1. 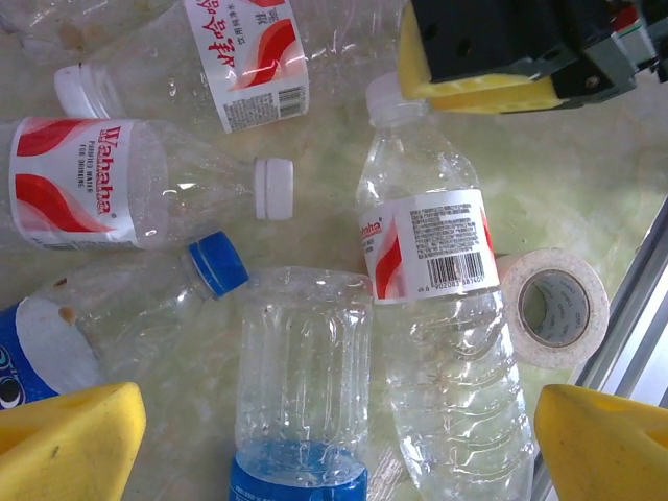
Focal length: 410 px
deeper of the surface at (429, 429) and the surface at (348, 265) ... surface at (348, 265)
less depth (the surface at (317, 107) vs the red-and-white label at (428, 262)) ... red-and-white label at (428, 262)
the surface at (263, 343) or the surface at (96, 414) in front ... surface at (96, 414)
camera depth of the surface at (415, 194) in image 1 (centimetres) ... 20.0
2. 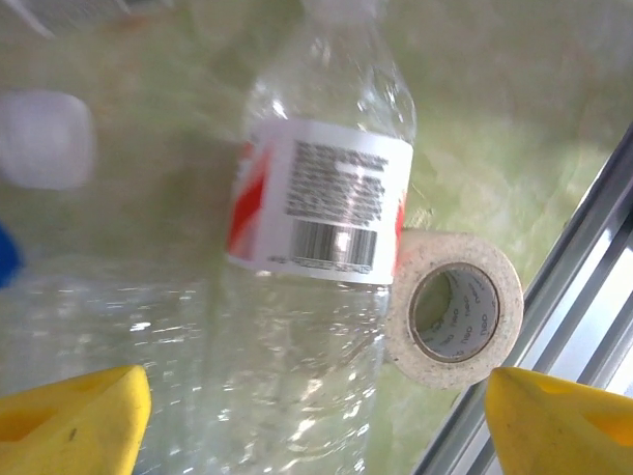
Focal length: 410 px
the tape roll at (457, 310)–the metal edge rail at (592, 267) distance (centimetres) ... 9.5
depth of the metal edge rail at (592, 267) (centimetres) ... 23.0
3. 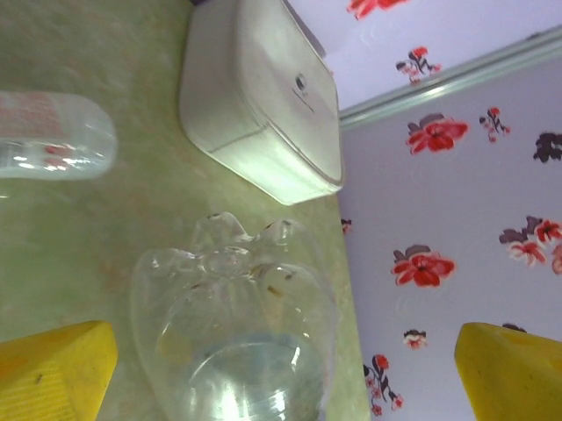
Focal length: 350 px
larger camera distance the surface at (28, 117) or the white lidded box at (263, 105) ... white lidded box at (263, 105)
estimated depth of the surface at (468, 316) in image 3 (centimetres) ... 63.1
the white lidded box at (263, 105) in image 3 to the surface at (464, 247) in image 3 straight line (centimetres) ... 50.5
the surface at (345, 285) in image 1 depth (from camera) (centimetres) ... 20.6
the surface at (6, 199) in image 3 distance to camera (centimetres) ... 22.1
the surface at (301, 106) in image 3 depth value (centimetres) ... 44.1
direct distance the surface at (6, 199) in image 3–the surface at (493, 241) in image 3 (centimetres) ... 70.3
